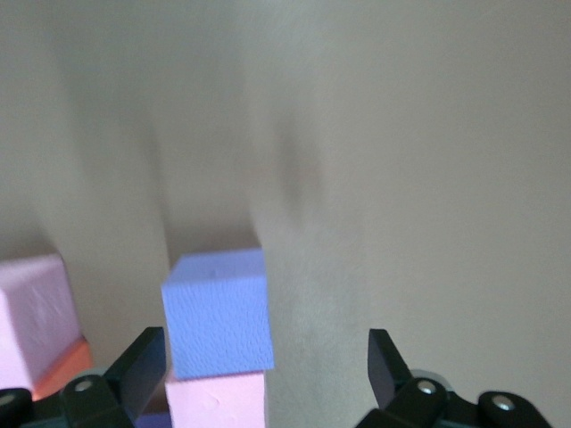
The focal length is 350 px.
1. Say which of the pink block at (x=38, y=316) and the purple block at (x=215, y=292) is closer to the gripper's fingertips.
Comparing the pink block at (x=38, y=316) with the purple block at (x=215, y=292), the fingertips are nearer to the purple block.
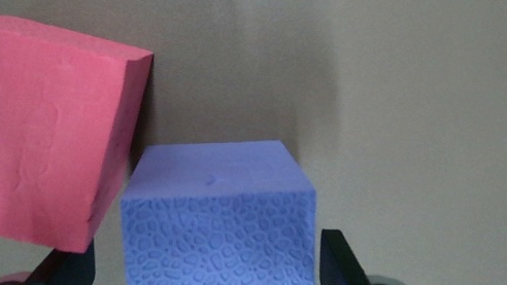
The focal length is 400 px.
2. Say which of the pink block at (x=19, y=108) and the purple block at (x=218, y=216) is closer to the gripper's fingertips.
Comparing the pink block at (x=19, y=108) with the purple block at (x=218, y=216), the fingertips are nearer to the purple block.
